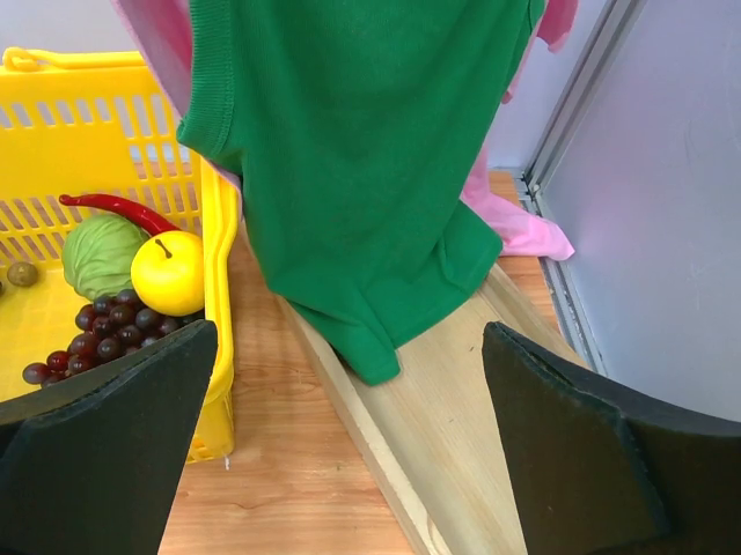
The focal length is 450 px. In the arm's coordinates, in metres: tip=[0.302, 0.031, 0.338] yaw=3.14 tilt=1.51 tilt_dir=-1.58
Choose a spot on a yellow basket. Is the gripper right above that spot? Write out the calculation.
Yellow basket: pixel (88, 124)
Going straight down, the gripper lands at: (330, 509)
Error right in the image: about -0.235 m
Error up in the image: about 0.280 m
Image right, in the arm's axes = (cos(yaw), sin(yaw)) = (cos(3.14), sin(3.14)) = (-1.000, 0.002)
Image up, in the arm's axes = (-sin(yaw), cos(yaw)) = (-0.002, -1.000)
Move = error right * image right + error up * image up = -0.235 * (-1.000, 0.002) + 0.280 * (-0.002, -1.000) = (0.234, -0.280) m
Goal = tip + move = (0.302, 0.031) + (0.234, -0.280) = (0.536, -0.249) m
Length of the move = sqrt(0.234^2 + (-0.280)^2) = 0.365 m
Lined up (within 0.02 m)? 0.365 >= 0.02, so no
